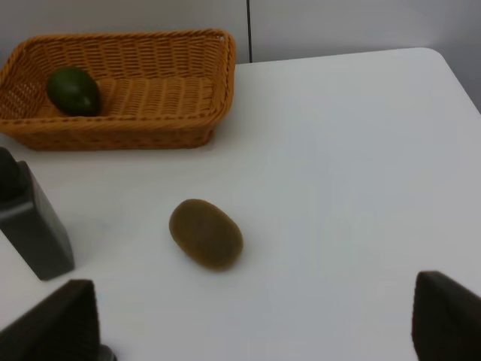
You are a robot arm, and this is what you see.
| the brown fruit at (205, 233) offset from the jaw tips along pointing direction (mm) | 276 |
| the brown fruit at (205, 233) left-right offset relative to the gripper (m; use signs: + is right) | -0.035 |
